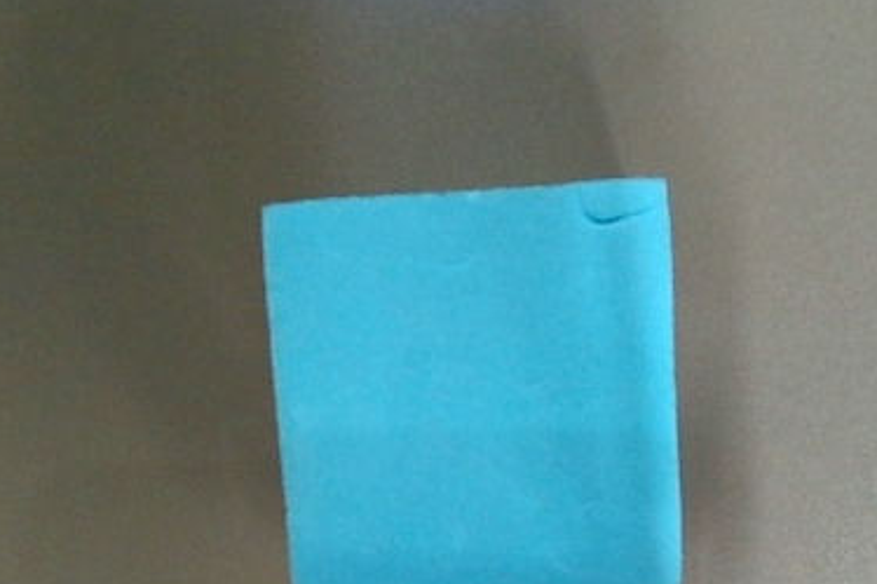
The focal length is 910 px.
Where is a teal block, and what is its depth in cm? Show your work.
Pixel: (477, 397)
Opposite edges: (277, 406), (673, 386)
Apparent size = sqrt((673 - 277)^2 + (406 - 386)^2) = 397 px
Real size ≈ 5.7 cm
Depth = focal length * real size / apparent size = 910 * 5.7 / 397 = 13.1 cm
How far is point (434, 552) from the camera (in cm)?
13.2
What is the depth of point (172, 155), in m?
0.199
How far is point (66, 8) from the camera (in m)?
0.199
